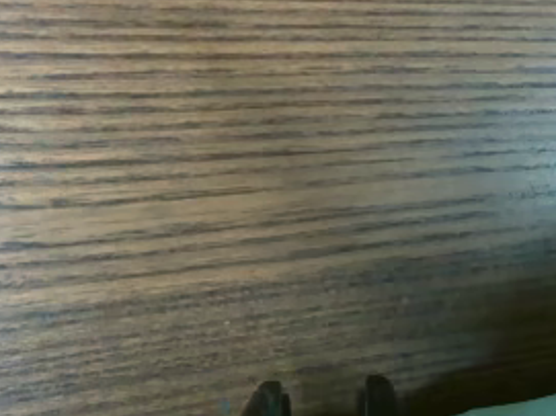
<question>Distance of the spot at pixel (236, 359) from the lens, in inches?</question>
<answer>It's about 4.5 inches away.</answer>
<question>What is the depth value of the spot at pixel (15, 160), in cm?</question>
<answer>The depth is 10.4 centimeters.</answer>
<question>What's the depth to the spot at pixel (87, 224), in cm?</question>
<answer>Around 10.7 centimeters.</answer>
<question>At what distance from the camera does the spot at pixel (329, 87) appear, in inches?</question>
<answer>Estimated at 4.6 inches.</answer>
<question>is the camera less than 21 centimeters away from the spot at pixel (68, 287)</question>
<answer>Yes.</answer>
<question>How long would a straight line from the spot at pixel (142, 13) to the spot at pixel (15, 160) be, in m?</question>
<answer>Best guess: 0.030 meters.</answer>
